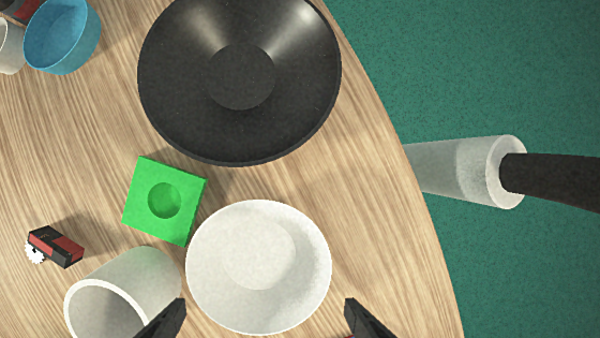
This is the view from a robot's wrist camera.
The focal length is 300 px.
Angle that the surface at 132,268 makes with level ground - 89 deg
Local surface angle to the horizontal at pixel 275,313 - 64 deg
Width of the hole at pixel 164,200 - 3.4 cm
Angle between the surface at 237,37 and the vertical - 56 deg
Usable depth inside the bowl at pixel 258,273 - 4.8 cm
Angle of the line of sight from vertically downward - 8 deg
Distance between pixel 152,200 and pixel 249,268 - 11.7 cm
